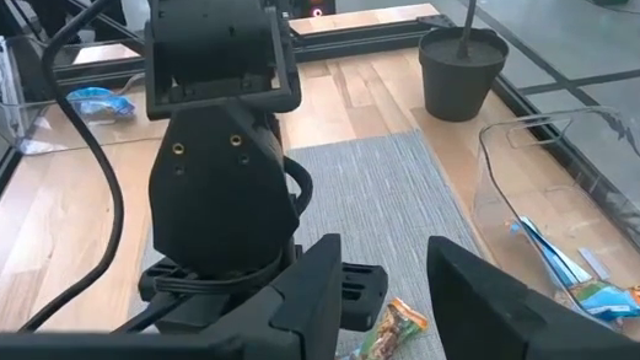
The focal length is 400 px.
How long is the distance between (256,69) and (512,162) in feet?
1.338

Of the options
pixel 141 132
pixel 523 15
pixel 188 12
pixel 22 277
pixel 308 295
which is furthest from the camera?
pixel 523 15

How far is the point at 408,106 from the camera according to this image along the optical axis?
0.608 m

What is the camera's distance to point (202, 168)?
0.566ft

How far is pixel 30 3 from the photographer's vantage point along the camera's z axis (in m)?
0.612

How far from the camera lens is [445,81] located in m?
0.524

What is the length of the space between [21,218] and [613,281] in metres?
0.661

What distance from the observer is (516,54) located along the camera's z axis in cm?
243.4

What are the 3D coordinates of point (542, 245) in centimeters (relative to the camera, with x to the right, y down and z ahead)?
(21.9, 6.4, 37.7)

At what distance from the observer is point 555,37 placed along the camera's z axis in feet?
8.394

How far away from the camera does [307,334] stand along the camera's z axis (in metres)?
0.061

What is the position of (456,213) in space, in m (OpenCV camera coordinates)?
(0.157, 0.038, 0.450)

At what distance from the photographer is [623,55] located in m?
2.351

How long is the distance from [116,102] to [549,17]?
3117 mm

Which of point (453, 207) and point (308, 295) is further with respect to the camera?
point (453, 207)

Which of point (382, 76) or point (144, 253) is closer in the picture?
point (144, 253)

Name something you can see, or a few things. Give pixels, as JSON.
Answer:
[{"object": "clear bin", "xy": [566, 203]}]

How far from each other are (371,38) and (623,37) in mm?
2691
